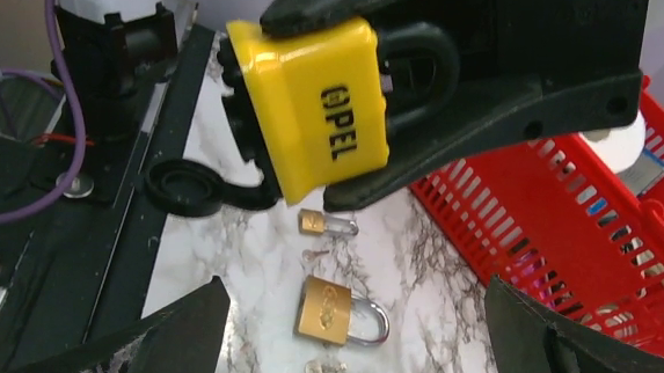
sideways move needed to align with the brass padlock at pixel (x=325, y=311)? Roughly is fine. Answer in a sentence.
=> The TCP must translate sideways to align with the brass padlock at pixel (x=325, y=311), by 4 centimeters to the left.
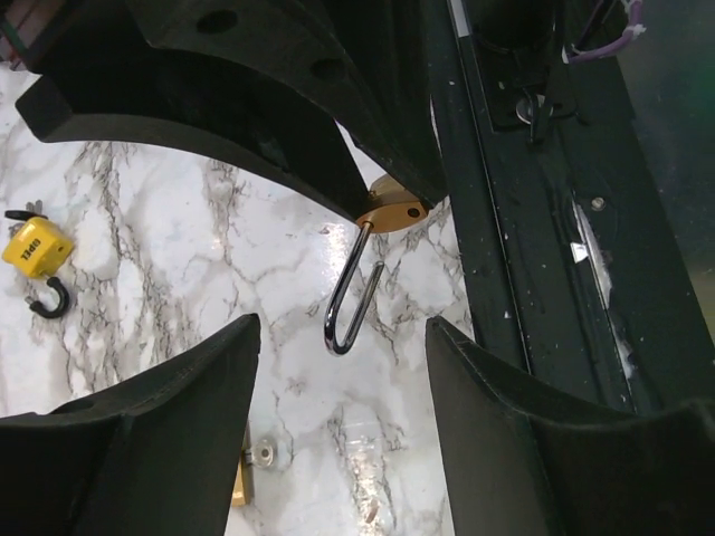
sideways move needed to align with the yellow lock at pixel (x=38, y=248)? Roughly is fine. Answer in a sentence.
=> The TCP must translate sideways to align with the yellow lock at pixel (x=38, y=248), by 28 centimeters to the left.
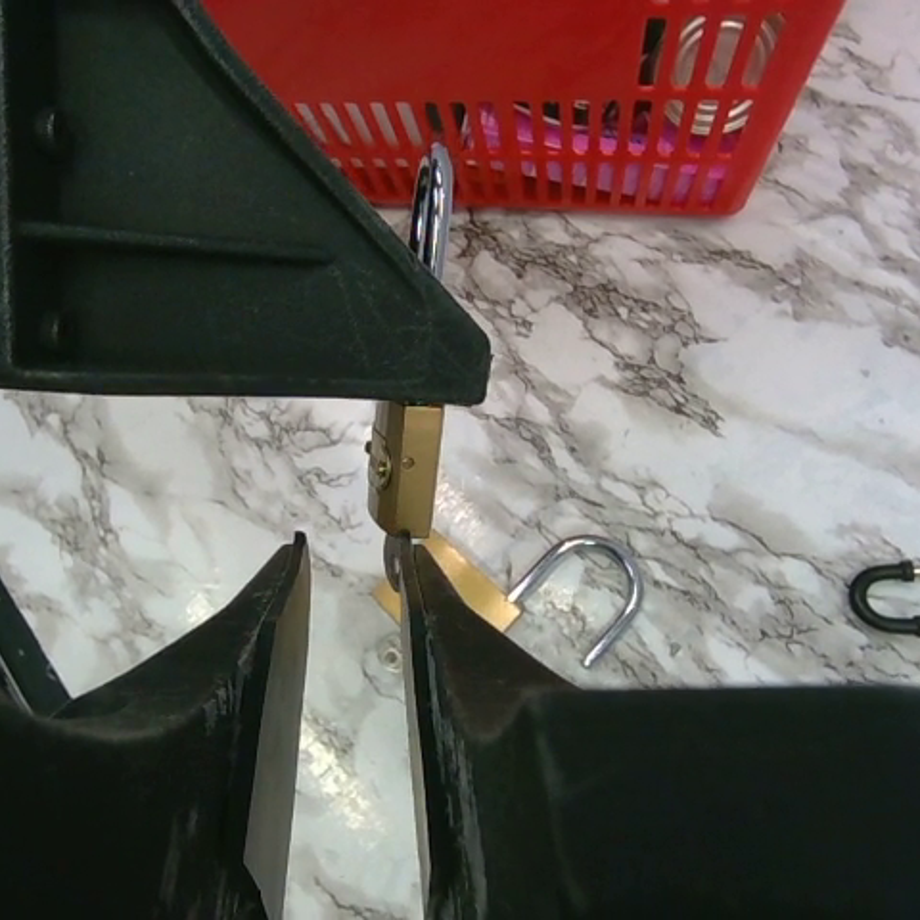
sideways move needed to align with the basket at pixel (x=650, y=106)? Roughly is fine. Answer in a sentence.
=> The TCP must translate sideways to align with the basket at pixel (x=650, y=106), by 14 centimeters to the right.
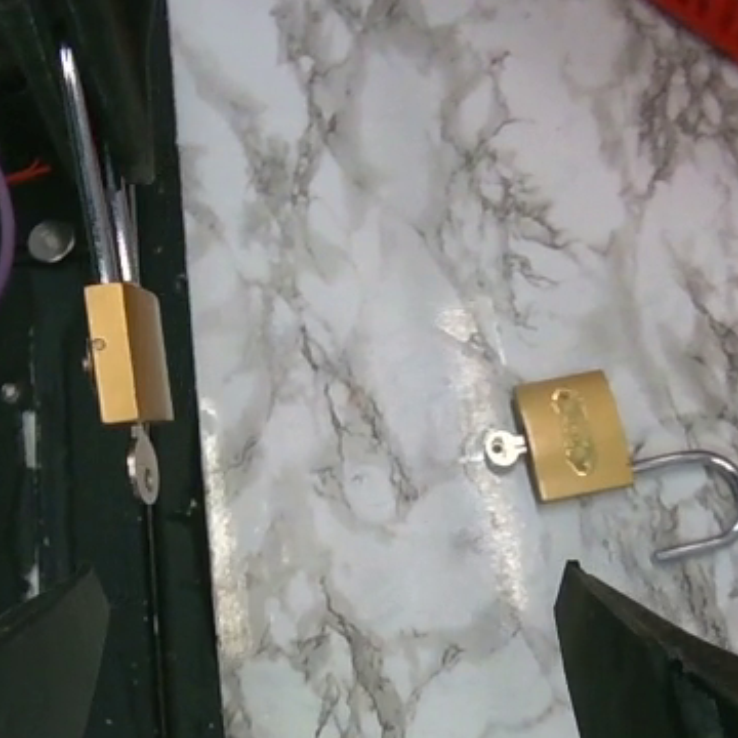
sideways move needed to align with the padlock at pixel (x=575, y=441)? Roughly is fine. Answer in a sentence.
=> The TCP must translate sideways to align with the padlock at pixel (x=575, y=441), by 12 centimeters to the right.
